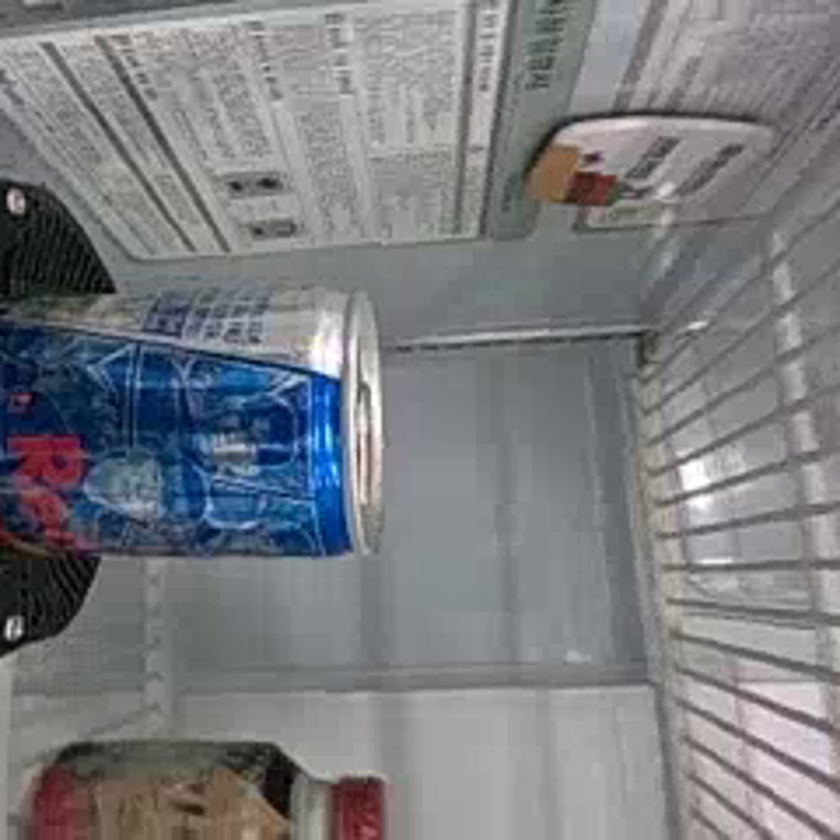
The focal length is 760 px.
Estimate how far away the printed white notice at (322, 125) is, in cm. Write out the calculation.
Physical size ≈ 13.8 cm
Edge pixels: (31, 143), (492, 116)
Size in the image = sqrt((492 - 31)^2 + (143 - 116)^2) = 462 px
Distance = focal length * physical size / size in the image = 760 * 13.8 / 462 = 22.7 cm
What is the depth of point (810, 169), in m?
0.23
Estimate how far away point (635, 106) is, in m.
0.22
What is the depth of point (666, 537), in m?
0.39
